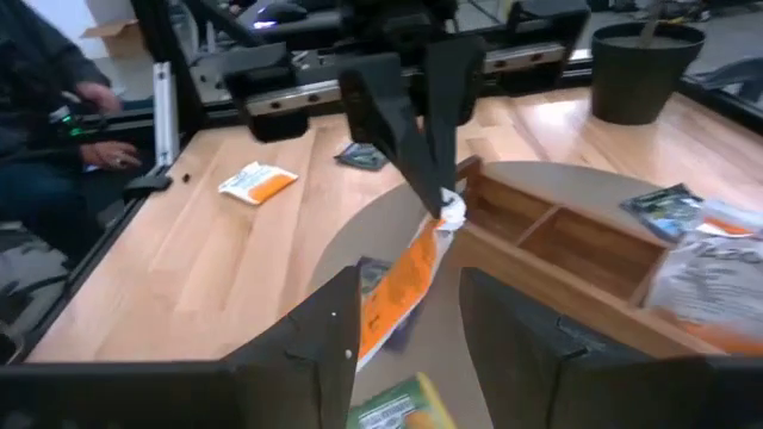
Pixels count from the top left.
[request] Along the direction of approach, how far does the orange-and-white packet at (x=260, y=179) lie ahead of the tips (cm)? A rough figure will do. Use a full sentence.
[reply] In the pointing direction, the distance still to close between the jaws and the orange-and-white packet at (x=260, y=179) is 36 cm.
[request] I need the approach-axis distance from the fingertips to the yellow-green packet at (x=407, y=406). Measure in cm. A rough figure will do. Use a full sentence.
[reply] The yellow-green packet at (x=407, y=406) lies ahead of the gripper tips, along the gripper axis, by 8 cm.
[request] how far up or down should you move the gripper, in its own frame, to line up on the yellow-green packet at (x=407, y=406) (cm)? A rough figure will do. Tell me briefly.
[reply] It's 13 cm down.
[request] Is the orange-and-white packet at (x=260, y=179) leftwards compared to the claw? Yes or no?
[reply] yes
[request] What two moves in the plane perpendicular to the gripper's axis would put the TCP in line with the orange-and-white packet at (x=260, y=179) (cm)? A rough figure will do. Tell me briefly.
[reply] Move 15 cm left and 7 cm down.
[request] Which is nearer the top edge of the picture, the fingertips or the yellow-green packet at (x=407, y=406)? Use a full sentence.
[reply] The fingertips are nearer the top of the picture than the yellow-green packet at (x=407, y=406).
